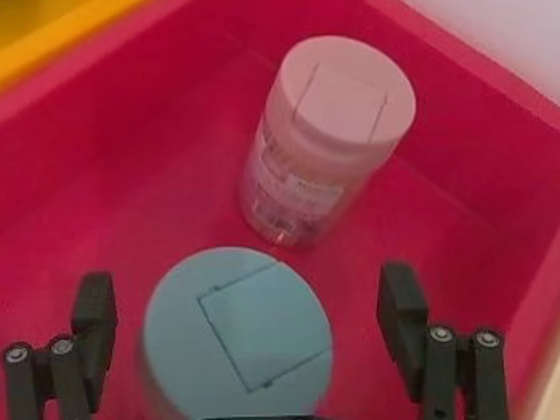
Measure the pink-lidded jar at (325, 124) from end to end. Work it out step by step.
Real size ≈ 8.7 cm
Endpoints: (255, 229), (375, 50)
Size in the image = √((375 − 255)² + (229 − 50)²) = 216 px
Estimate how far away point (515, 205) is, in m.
0.276
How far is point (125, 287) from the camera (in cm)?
24.7
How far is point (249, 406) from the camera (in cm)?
15.0
